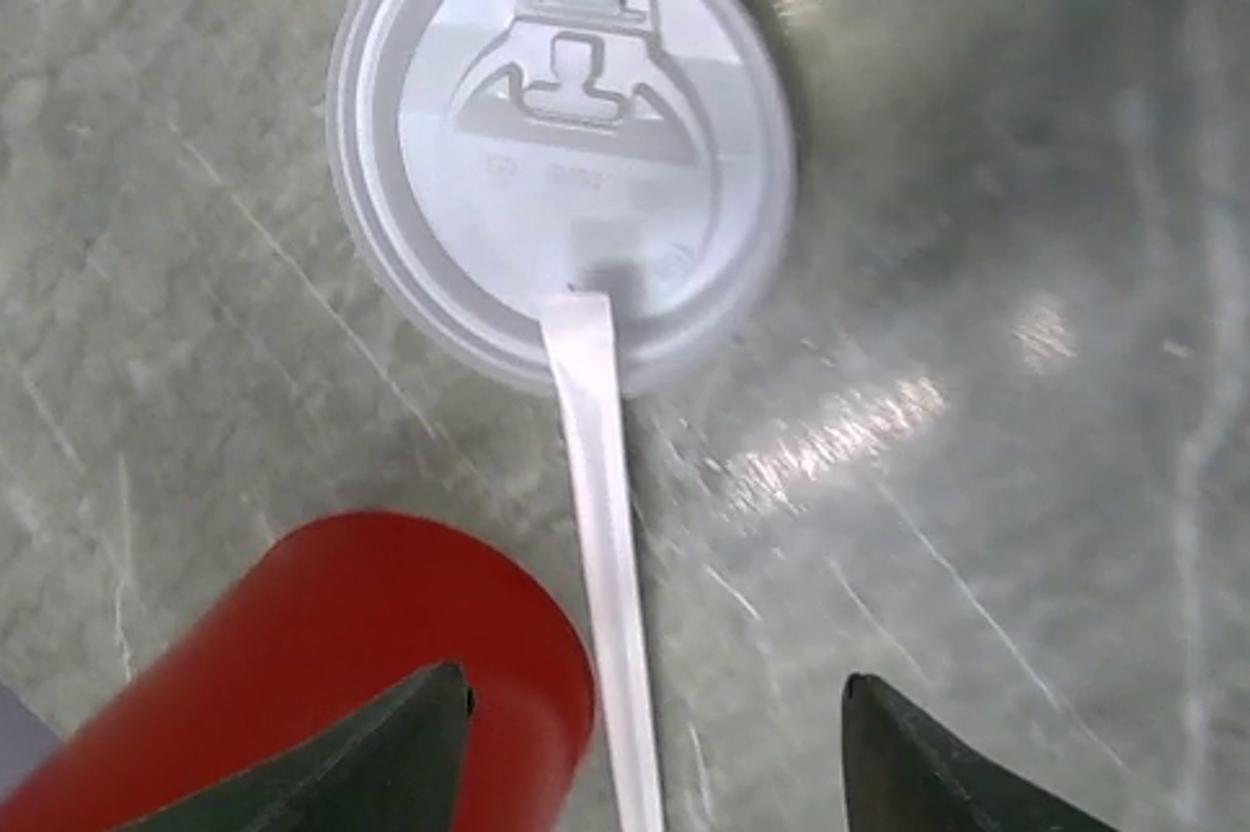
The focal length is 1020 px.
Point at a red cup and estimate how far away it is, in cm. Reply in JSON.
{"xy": [365, 600], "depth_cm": 23.3}
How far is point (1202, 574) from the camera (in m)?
0.230
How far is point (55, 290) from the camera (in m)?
0.247
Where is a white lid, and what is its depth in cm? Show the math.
Pixel: (559, 117)
Edges: (334, 169), (794, 169)
Span in pixels = 794 - 334 = 460 px
True span ~ 9.8 cm
Distance from the camera = focal length * true span / span in pixels = 1020 * 9.8 / 460 = 21.7 cm
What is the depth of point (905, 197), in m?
0.201
